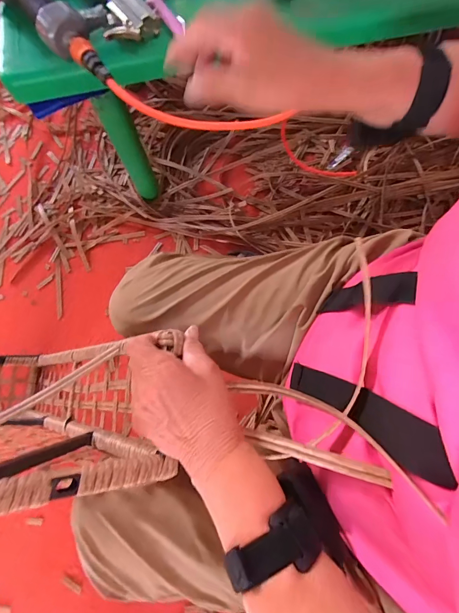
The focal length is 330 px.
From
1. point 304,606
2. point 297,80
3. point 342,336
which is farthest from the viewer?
point 342,336

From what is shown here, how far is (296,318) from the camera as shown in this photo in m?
0.370

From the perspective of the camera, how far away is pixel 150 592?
354 millimetres

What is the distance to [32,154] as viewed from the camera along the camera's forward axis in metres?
0.928

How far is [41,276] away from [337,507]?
84.9cm

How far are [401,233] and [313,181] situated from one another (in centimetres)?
57.6

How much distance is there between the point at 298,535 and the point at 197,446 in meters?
0.093

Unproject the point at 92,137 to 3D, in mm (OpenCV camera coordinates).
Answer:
(-404, -499, 925)

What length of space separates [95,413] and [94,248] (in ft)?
1.641

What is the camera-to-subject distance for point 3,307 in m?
0.842

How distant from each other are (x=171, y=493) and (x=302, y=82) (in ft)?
1.303

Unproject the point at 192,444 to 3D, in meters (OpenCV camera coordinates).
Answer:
(-0.031, 0.111, 0.283)

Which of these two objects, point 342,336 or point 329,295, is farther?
point 329,295

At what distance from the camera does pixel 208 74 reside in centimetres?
26.2

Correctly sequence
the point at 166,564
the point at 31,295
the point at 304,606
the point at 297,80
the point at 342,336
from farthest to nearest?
1. the point at 31,295
2. the point at 166,564
3. the point at 342,336
4. the point at 297,80
5. the point at 304,606

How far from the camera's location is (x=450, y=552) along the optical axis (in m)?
0.183

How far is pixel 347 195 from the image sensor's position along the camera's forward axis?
2.858 ft

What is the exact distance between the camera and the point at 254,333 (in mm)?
390

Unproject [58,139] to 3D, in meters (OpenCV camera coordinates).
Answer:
(-0.502, -0.491, 0.921)

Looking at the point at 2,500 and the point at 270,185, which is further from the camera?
the point at 270,185

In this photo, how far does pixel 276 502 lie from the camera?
0.853ft

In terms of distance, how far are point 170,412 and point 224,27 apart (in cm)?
31.4
